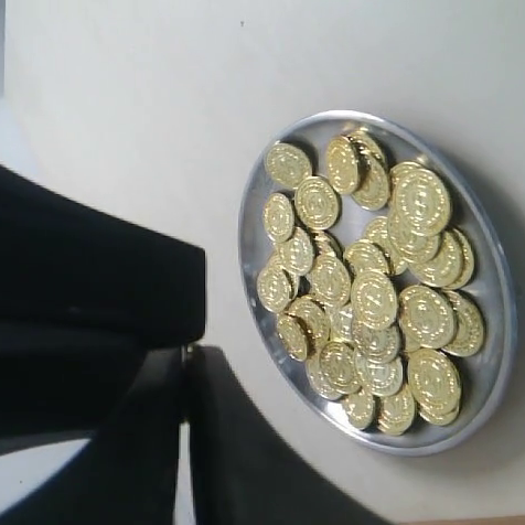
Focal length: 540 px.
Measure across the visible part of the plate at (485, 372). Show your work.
Actual size ≈ 19.5 cm
Edge pixels: (310, 117), (446, 449)
Apparent size = √((446 - 310)² + (449 - 117)²) = 359 px
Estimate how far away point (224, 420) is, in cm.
8.4
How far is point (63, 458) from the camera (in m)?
0.64
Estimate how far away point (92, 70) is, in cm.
63.4
